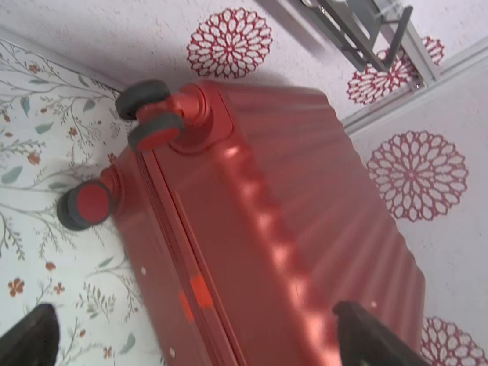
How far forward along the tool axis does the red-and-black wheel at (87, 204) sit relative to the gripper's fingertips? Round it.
9 inches
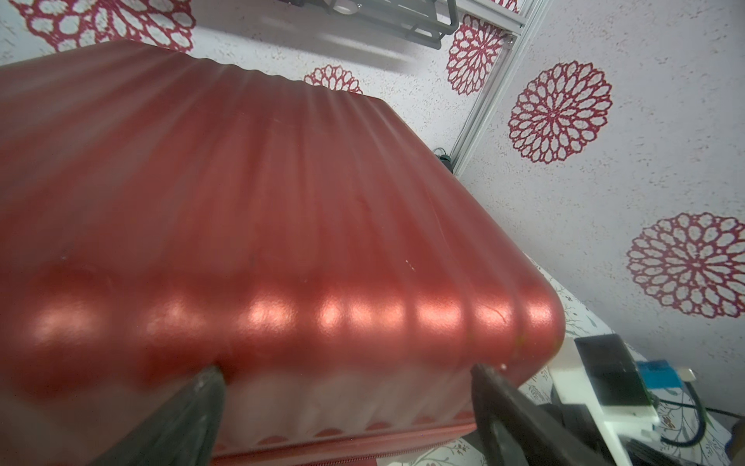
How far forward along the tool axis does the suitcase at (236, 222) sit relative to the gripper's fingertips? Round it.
2 inches
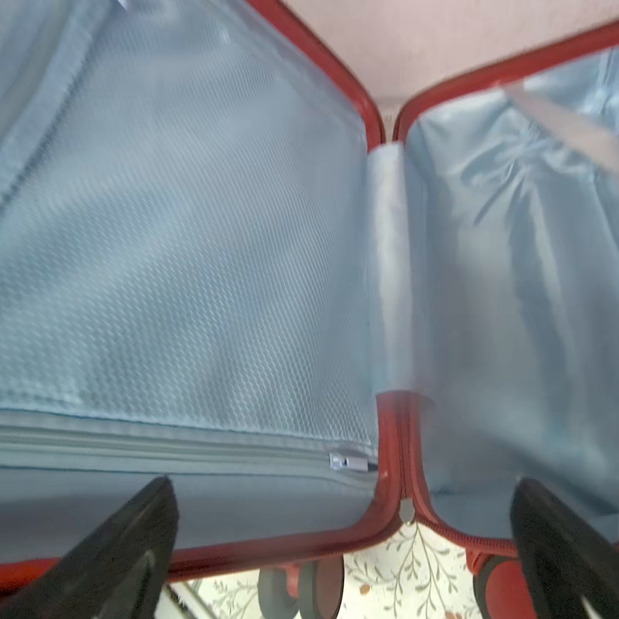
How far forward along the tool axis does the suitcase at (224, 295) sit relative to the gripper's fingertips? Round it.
4 inches
